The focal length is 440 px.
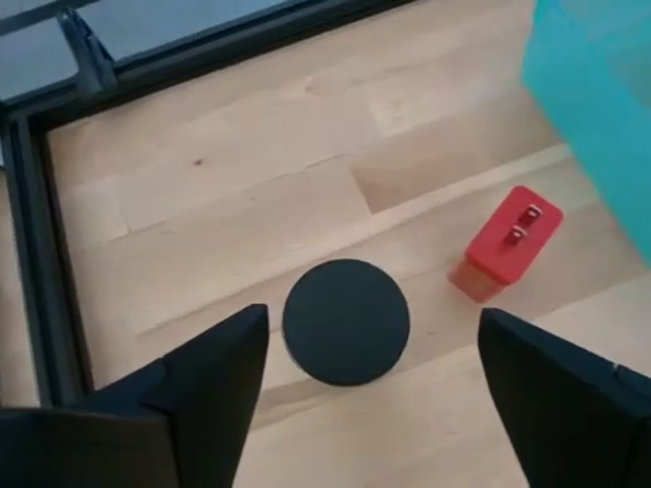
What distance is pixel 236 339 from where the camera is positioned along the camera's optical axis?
83mm

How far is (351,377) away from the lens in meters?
0.152

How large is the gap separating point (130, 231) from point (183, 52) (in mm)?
129

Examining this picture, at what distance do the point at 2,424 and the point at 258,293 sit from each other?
0.763 ft

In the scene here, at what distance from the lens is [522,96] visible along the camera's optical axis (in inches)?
11.61

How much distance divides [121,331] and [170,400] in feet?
0.760

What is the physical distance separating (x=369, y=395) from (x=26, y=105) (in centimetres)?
29.9

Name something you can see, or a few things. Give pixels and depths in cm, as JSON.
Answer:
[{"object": "black round cap", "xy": [345, 321], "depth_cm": 15.8}, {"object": "red block", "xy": [513, 244], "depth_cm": 20.8}]

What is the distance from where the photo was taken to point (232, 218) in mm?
283

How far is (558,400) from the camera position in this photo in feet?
0.238

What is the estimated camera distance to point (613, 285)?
25.2 cm

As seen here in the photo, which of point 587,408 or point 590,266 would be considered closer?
point 587,408

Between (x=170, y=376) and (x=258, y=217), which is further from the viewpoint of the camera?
(x=258, y=217)

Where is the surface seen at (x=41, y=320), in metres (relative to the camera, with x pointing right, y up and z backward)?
(-0.165, -0.044, -0.254)

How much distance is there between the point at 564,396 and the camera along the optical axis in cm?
7.1

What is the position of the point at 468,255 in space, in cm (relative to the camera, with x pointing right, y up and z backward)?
(6.9, -0.6, -21.1)

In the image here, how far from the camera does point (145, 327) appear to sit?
26.5 cm

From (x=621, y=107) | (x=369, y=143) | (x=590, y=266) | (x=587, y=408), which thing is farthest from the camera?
(x=369, y=143)
